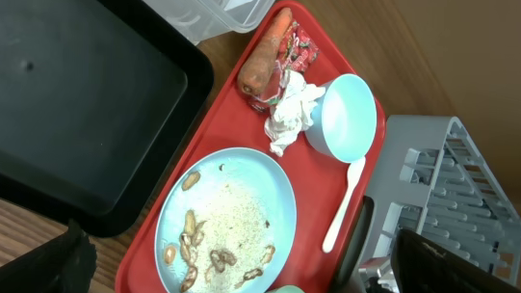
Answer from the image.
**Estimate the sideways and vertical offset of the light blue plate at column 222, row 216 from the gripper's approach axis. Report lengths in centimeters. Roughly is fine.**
The sideways and vertical offset from the gripper's axis to the light blue plate at column 222, row 216 is 2 centimeters left and 17 centimeters down.

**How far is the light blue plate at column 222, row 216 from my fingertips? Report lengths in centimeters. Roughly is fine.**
About 27 centimeters from the light blue plate at column 222, row 216.

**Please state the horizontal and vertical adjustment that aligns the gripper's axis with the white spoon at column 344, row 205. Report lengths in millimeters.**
The alignment correction needed for the white spoon at column 344, row 205 in gripper coordinates is 153 millimeters right and 233 millimeters down.

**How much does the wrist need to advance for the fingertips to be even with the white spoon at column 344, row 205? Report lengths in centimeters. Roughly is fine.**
The white spoon at column 344, row 205 is 31 centimeters ahead.

